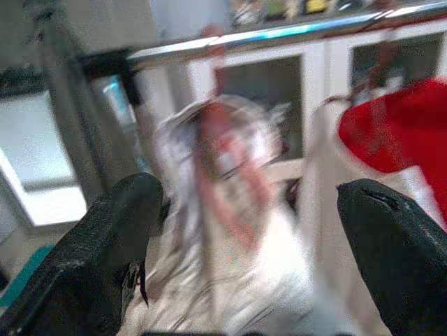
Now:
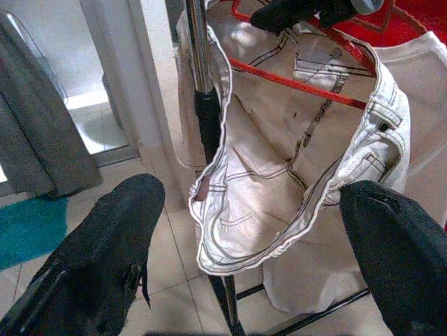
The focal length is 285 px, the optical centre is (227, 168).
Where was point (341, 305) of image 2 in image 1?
out of view
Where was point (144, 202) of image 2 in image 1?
on the gripper
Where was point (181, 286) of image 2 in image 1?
out of view
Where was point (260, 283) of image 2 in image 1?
out of view
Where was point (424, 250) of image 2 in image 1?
on the gripper
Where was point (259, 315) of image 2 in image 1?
out of view
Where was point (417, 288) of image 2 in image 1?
on the gripper
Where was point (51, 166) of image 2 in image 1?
hidden
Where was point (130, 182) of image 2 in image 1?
on the gripper
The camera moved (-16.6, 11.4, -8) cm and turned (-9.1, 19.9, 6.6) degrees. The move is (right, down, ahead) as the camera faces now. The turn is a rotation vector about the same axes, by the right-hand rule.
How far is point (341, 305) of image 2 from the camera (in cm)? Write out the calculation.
Match in image 1: out of view, so can't triangulate
Depth: about 87.0 cm
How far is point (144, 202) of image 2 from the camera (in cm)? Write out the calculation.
Match in image 1: it moves with the camera, so can't triangulate
Depth: about 8.3 cm
